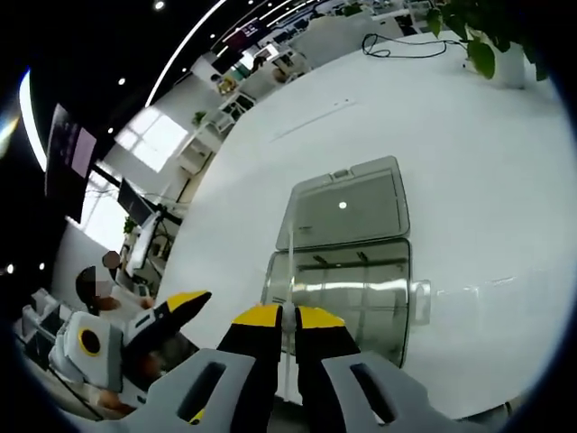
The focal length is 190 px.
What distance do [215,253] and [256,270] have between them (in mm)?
161

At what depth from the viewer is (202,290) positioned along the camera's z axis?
0.39 m

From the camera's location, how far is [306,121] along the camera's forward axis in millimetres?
470

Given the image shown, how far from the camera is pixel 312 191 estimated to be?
0.28m

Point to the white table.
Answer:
[469,153]

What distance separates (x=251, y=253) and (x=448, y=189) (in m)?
0.33

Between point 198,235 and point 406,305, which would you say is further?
point 198,235

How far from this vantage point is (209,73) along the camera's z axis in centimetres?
368.1

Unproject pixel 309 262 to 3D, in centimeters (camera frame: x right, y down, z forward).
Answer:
(2.6, 5.3, 24.2)

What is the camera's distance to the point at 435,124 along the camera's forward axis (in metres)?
0.21

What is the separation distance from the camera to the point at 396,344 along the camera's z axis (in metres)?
0.14

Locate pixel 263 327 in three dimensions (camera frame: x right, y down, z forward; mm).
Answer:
(-12, 51, 81)

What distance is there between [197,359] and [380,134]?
36.1 cm

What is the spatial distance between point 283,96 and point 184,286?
0.86 meters

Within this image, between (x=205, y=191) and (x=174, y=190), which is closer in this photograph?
(x=205, y=191)

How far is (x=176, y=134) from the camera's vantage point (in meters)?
4.12

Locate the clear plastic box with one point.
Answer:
(343, 293)

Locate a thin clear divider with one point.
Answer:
(286, 362)

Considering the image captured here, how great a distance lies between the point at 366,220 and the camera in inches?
7.82

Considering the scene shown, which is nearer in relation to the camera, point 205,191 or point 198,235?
point 198,235
